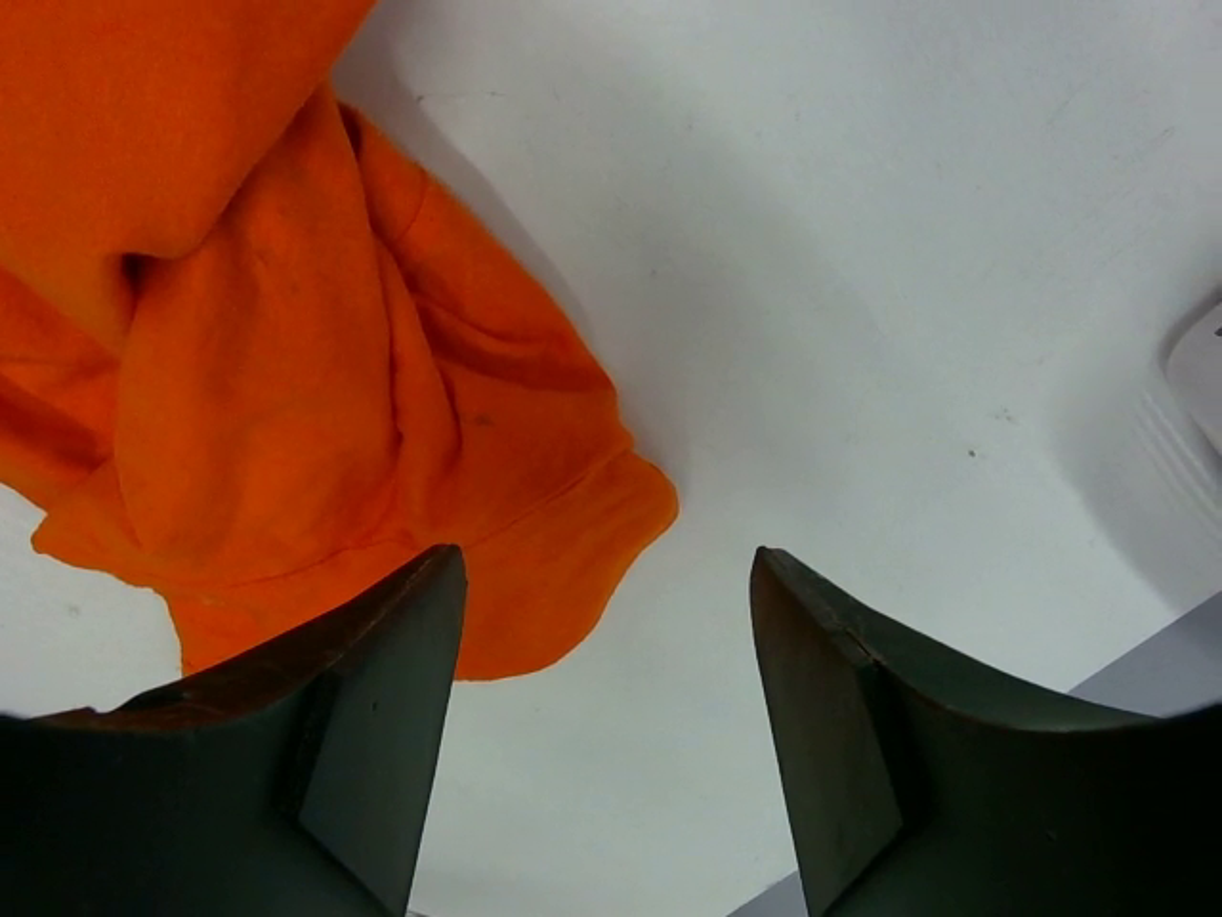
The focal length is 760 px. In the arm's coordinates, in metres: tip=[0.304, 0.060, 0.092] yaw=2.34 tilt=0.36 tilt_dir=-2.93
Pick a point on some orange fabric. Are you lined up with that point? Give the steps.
Orange fabric: at (281, 373)
Going straight down, the gripper lands at: (565, 424)
Gap right in the image ≈ -0.063 m
Gap up in the image ≈ 0.027 m
Image right, in the arm's axes = (cos(yaw), sin(yaw)) = (cos(2.34), sin(2.34)) = (-0.696, 0.718)
Image up, in the arm's axes = (-sin(yaw), cos(yaw)) = (-0.718, -0.696)
Move = gap right * image right + gap up * image up = -0.063 * (-0.696, 0.718) + 0.027 * (-0.718, -0.696) = (0.024, -0.064) m
New position = tip + move = (0.304, 0.060) + (0.024, -0.064) = (0.328, -0.004) m
Length of the move = sqrt(0.024^2 + (-0.064)^2) = 0.068 m
Lined up (within 0.02 m)? 0.068 >= 0.02, so no
